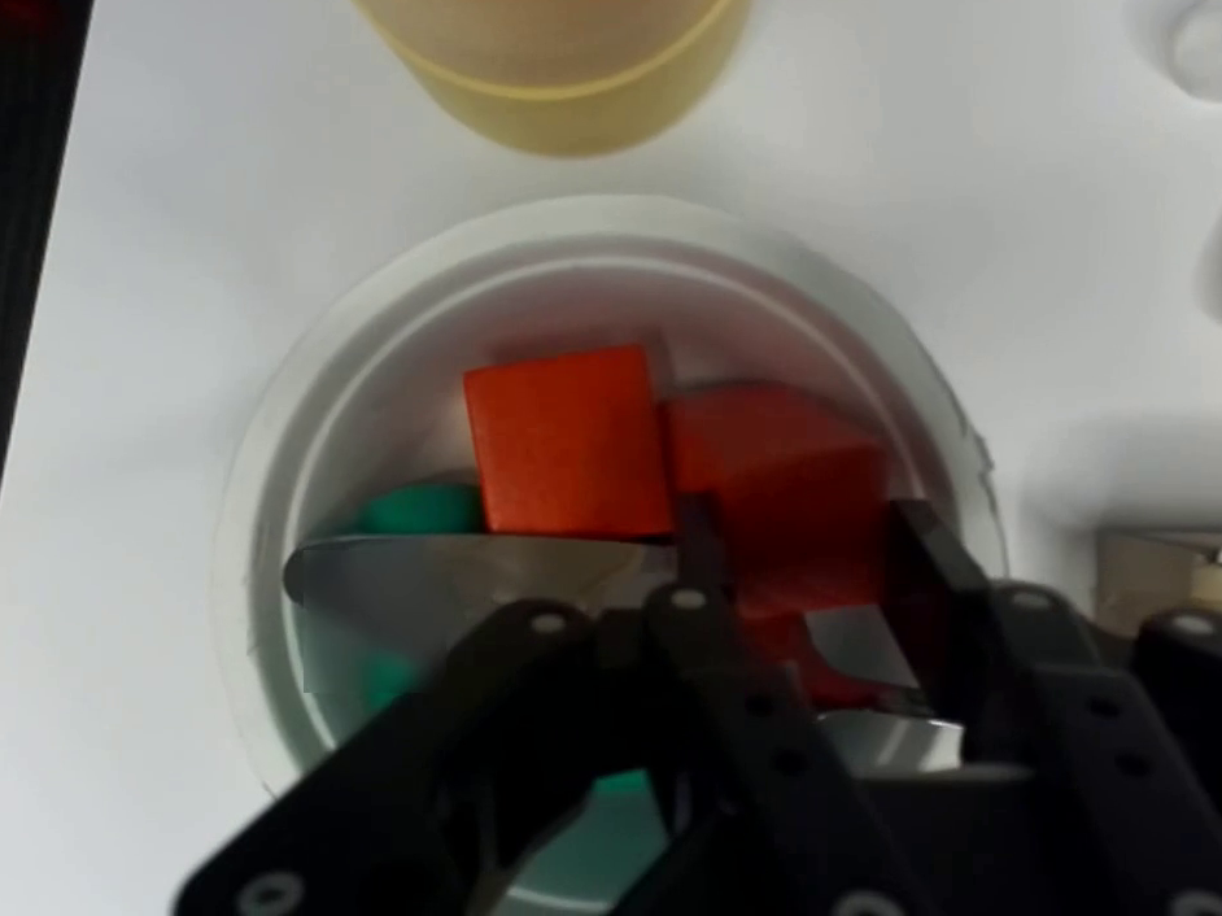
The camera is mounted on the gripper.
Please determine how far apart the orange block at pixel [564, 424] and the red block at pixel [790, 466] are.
5.3 cm
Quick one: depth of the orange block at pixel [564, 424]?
19.4 cm
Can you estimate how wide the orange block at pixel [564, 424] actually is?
3.8 cm
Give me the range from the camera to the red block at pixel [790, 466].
16.0 cm
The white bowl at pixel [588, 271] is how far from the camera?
18.7 cm
